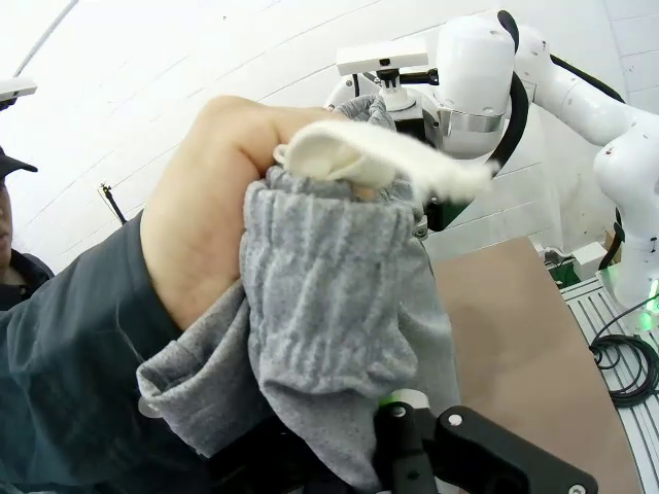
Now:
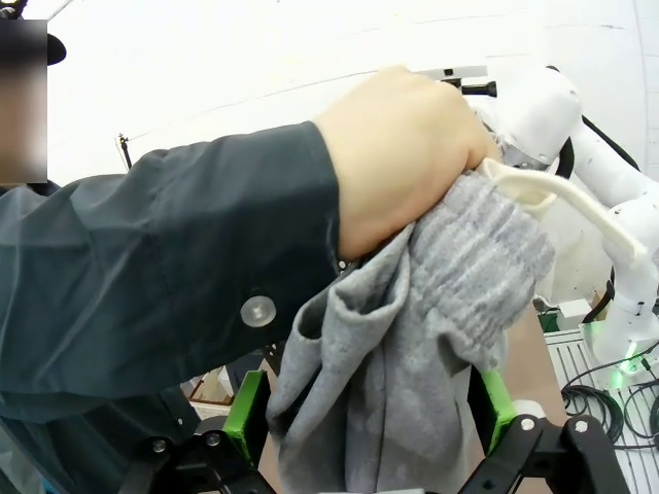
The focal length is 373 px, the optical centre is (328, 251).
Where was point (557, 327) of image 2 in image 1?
[576, 277]
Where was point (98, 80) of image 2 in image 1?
[69, 136]
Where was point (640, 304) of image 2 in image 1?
[653, 240]
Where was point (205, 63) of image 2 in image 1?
[168, 95]
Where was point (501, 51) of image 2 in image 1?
[457, 14]
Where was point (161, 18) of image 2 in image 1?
[115, 61]
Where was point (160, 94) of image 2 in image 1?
[132, 135]
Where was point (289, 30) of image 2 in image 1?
[243, 43]
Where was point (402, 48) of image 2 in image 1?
[357, 35]
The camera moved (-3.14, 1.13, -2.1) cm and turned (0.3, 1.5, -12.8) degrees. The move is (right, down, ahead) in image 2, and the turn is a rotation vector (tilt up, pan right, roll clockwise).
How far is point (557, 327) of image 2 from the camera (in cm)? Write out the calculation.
Same point in image 1: (576, 277)
Lens distortion: too large to triangulate
Depth by eye ≈ 145.3 cm
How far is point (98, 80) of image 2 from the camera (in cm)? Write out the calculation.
Same point in image 1: (69, 136)
Lens distortion: too large to triangulate
Depth by eye ≈ 179.3 cm
